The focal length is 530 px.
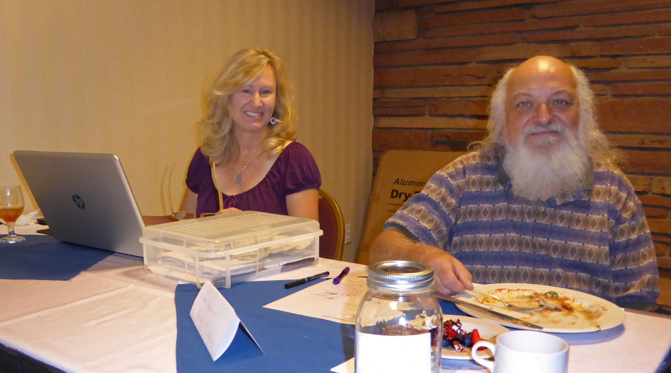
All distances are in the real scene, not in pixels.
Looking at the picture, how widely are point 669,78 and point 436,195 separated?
1.79 meters

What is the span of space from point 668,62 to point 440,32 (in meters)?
1.27

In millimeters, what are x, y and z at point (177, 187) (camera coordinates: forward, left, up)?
(2535, 755, -5)

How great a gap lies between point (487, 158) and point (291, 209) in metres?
0.75

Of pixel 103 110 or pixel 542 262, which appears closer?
pixel 542 262

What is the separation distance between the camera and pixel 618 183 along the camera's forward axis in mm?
1614

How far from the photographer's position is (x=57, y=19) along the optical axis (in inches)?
79.4

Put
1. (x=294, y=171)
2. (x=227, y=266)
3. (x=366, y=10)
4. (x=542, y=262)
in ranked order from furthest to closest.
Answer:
(x=366, y=10)
(x=294, y=171)
(x=542, y=262)
(x=227, y=266)

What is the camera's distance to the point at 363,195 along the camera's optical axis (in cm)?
377

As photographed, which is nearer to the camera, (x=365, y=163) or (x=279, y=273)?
(x=279, y=273)

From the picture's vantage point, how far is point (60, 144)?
2.08 metres

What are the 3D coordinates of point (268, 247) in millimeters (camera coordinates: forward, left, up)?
(1273, 160, -147)

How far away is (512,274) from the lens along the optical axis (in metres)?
1.63

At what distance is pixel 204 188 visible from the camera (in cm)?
218

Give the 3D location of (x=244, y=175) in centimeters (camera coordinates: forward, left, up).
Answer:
(213, 37, 5)

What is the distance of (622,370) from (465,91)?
8.83 feet

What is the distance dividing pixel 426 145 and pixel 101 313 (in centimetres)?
275

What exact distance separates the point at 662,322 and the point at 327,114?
2.58 meters

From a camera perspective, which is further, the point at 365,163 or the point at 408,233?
the point at 365,163

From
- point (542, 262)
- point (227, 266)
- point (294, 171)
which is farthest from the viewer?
point (294, 171)

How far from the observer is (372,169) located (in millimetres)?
3814

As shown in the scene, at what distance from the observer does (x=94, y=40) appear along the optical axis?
2.13 m

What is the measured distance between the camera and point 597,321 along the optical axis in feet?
3.03
